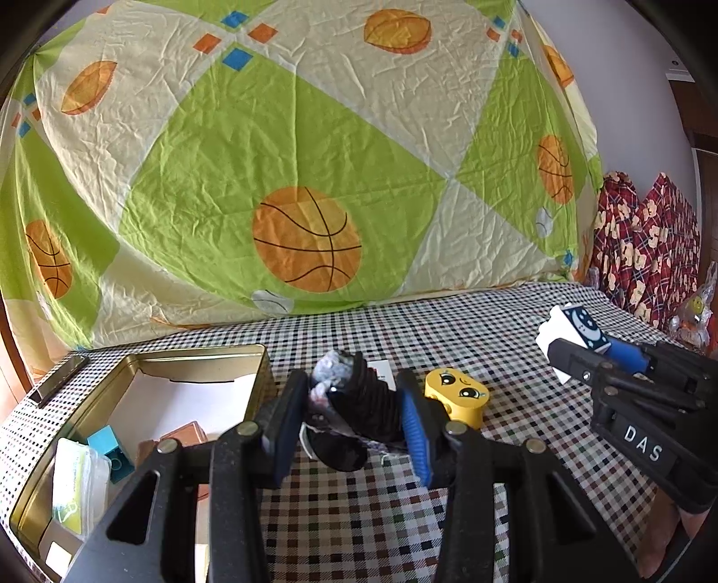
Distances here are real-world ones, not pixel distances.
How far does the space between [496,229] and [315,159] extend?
33.4 cm

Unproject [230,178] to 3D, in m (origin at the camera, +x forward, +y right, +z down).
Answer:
(0.320, -0.164, -0.175)

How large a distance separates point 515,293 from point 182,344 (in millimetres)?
593

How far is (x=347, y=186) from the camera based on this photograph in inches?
14.21

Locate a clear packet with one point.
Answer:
(76, 484)

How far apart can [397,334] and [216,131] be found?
1.262 ft

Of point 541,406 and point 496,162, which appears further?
point 496,162

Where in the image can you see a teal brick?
(110, 450)

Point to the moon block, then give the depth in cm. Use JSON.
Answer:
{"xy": [576, 333], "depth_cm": 11.7}

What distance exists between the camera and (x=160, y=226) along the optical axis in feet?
1.04

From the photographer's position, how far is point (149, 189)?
0.29m

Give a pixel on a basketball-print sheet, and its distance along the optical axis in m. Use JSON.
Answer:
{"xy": [305, 156], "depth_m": 0.333}

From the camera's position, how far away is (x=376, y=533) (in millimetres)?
126

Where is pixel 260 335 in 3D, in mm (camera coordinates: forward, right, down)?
(390, -134, 43)

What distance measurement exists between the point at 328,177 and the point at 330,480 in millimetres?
355

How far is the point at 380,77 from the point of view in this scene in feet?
1.02

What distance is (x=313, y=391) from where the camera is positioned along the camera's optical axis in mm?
100

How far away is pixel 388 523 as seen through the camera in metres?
0.13

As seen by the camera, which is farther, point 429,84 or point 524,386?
point 429,84

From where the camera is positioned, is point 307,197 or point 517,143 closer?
point 307,197

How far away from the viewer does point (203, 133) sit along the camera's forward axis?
284 mm

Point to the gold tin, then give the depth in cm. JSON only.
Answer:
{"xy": [202, 358], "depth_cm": 26.7}
